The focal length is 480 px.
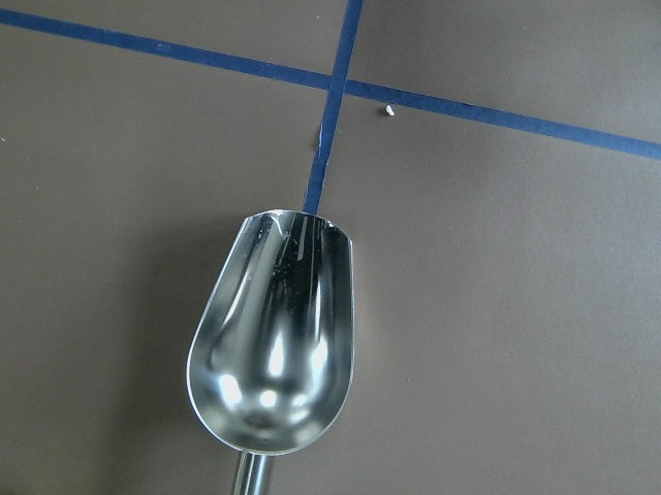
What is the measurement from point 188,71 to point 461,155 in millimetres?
193

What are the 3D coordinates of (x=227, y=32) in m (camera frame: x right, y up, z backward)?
(-0.071, 0.145, -0.324)

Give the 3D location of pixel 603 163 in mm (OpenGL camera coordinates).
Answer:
(184, 56, -322)

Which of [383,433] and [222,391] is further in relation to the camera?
[383,433]

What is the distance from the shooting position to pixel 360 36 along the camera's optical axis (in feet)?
1.061

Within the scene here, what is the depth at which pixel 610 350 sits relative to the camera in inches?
12.72

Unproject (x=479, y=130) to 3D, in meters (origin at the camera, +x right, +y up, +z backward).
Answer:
(0.100, 0.078, -0.323)

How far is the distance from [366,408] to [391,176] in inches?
6.26

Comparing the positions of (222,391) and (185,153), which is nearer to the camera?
(222,391)

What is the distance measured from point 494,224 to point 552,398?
125 millimetres

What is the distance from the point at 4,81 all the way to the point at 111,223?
4.80 inches

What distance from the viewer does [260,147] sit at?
0.324 m

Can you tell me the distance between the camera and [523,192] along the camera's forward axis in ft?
1.059

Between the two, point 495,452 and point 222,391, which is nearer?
point 222,391

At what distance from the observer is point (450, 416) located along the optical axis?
0.324m

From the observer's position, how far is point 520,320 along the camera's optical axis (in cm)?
32.4

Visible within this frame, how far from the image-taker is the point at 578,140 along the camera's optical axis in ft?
1.057

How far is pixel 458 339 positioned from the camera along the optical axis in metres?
0.324

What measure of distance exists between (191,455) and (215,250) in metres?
0.141

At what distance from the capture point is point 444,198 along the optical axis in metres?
0.323

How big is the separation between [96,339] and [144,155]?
0.130 metres
